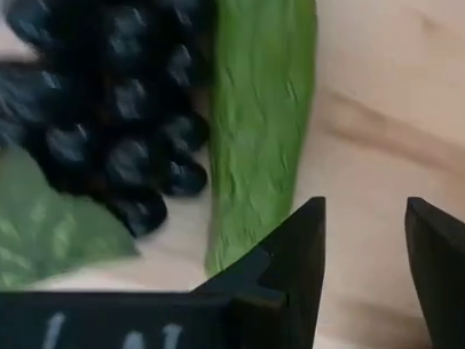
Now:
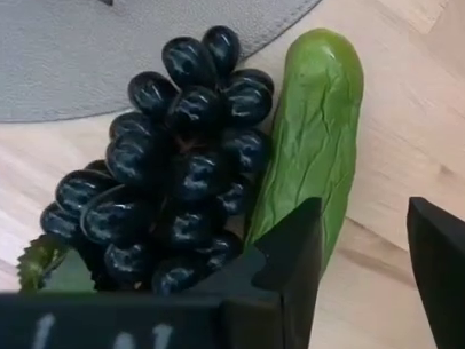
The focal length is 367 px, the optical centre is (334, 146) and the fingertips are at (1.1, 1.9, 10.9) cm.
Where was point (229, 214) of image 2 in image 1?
[183, 87]
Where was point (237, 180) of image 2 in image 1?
[180, 41]
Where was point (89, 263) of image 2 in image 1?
[40, 161]
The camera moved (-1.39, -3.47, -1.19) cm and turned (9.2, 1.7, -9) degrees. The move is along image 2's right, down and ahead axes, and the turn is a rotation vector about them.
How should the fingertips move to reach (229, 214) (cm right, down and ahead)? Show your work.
Match in image 1: (183, 87)
Lens distortion: small
Without the rotation = (183, 87) rotated by (-9.2, -1.7, 9) degrees = (179, 122)
Parallax in y = 122 − 214 = -92 px
Pixels from centre = 122 − 146 = -24 px
Depth = (focal length × move down − pixels from centre × move ahead) ÷ parallax = (367 × (-3.47) − (-24) × (-1.19)) ÷ (-92) = (-1273.49 − 28.56) ÷ (-92) = -1302.05 ÷ (-92) = 14.2 cm
Right of the camera = (x − centre x) × depth ÷ focal length = (229 − 334) × 14.2 ÷ 367 = -4.1 cm
Down from the camera = (y − centre y) × depth ÷ focal length = (214 − 146) × 14.2 ÷ 367 = 2.6 cm
Offset = (right, down, depth) − fingertips = (-4.1, 2.6, 14.2) − (1.1, 1.9, 10.9) = (-5.2, 0.7, 3.3) cm
If I closed now, would that point be between the fingertips? no
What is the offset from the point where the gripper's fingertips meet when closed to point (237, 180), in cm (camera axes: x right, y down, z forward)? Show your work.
Match in image 1: (180, 41)
Lens distortion: small
Without the rotation = (180, 41) rotated by (-9.2, -1.7, 9) degrees = (186, 79)
Parallax in y = 79 − 180 = -101 px
Pixels from centre = 79 − 146 = -67 px
Depth = (focal length × move down − pixels from centre × move ahead) ÷ parallax = (367 × (-3.47) − (-67) × (-1.19)) ÷ (-101) = (-1273.49 − 79.73) ÷ (-101) = -1353.22 ÷ (-101) = 13.4 cm
Right of the camera = (x − centre x) × depth ÷ focal length = (237 − 334) × 13.4 ÷ 367 = -3.5 cm
Down from the camera = (y − centre y) × depth ÷ focal length = (180 − 146) × 13.4 ÷ 367 = 1.2 cm
Offset = (right, down, depth) − fingertips = (-3.5, 1.2, 13.4) − (1.1, 1.9, 10.9) = (-4.6, -0.7, 2.5) cm
If I closed now, would that point be between the fingertips? no
